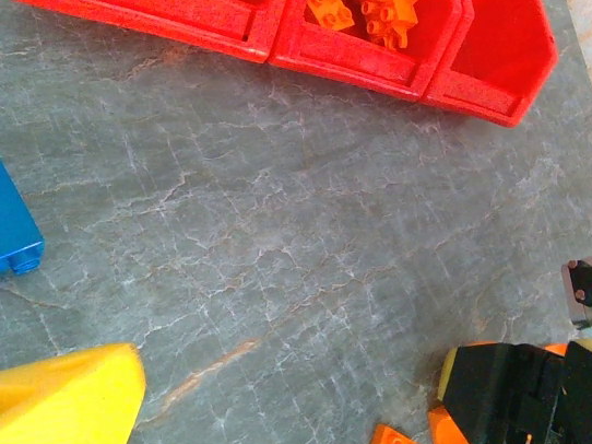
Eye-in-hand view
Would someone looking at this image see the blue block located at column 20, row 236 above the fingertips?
yes
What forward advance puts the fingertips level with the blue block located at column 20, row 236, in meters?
0.066 meters
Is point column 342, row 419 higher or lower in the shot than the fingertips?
lower
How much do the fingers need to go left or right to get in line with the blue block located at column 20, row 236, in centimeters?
left by 12.2 centimeters
